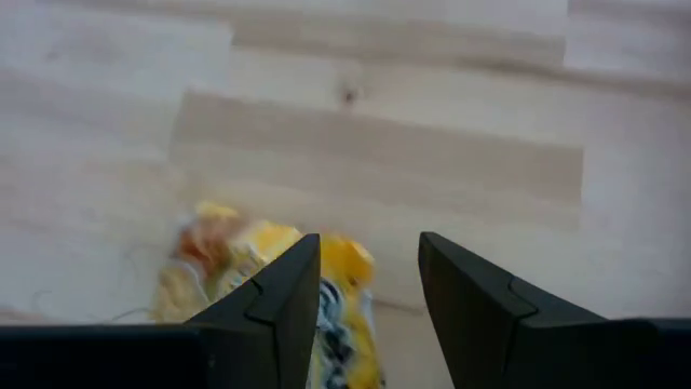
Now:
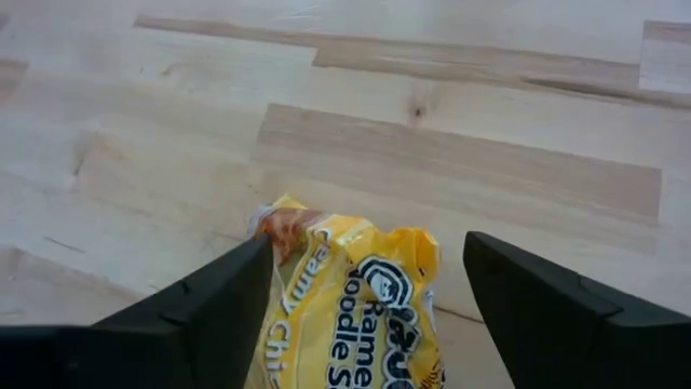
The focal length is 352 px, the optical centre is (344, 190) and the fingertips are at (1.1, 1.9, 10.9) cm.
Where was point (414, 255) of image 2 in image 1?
[344, 267]
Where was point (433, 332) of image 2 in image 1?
[370, 343]
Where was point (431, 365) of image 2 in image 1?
[370, 379]
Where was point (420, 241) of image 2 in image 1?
[349, 254]
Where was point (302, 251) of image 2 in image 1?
[227, 265]
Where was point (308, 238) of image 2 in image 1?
[231, 252]
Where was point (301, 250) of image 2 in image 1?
[226, 264]
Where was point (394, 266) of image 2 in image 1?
[326, 280]
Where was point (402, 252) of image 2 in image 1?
[332, 265]
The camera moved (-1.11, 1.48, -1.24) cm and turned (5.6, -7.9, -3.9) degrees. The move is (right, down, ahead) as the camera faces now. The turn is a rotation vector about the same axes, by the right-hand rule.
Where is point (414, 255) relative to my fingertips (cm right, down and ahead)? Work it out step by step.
Same point in image 1: (344, 267)
Lens distortion: small
Corrected for the turn = (344, 267) rotated by (-5.6, 7.9, 3.9) degrees = (387, 306)
Parallax in y = 306 - 255 = 51 px
Pixels from centre = 306 - 190 = 116 px
Depth = (focal length * move down - pixels from centre * move ahead) / parallax = (352 * 1.48 - 116 * (-1.24)) / 51 = (520.96 - (-143.84)) / 51 = 664.8 / 51 = 13.0 cm
Right of the camera = (x - centre x) * depth / focal length = (414 - 344) * 13.0 / 352 = 2.6 cm
Down from the camera = (y - centre y) * depth / focal length = (255 - 190) * 13.0 / 352 = 2.4 cm
From the fingertips = (right, down, depth) - fingertips = (2.6, 2.4, 13.0) - (1.1, 1.9, 10.9) = (1.5, 0.5, 2.1) cm
Between the fingers? no
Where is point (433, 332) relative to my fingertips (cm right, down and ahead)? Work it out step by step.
Same point in image 1: (370, 343)
Lens distortion: small
Corrected for the turn = (370, 343) rotated by (-5.6, 7.9, 3.9) degrees = (410, 392)
Parallax in y = 392 - 332 = 60 px
Pixels from centre = 392 - 190 = 202 px
Depth = (focal length * move down - pixels from centre * move ahead) / parallax = (352 * 1.48 - 202 * (-1.24)) / 60 = (520.96 - (-250.48)) / 60 = 771.44 / 60 = 12.9 cm
Right of the camera = (x - centre x) * depth / focal length = (433 - 344) * 12.9 / 352 = 3.3 cm
Down from the camera = (y - centre y) * depth / focal length = (332 - 190) * 12.9 / 352 = 5.2 cm
From the fingertips = (right, down, depth) - fingertips = (3.3, 5.2, 12.9) - (1.1, 1.9, 10.9) = (2.2, 3.3, 2.0) cm
Between the fingers? no
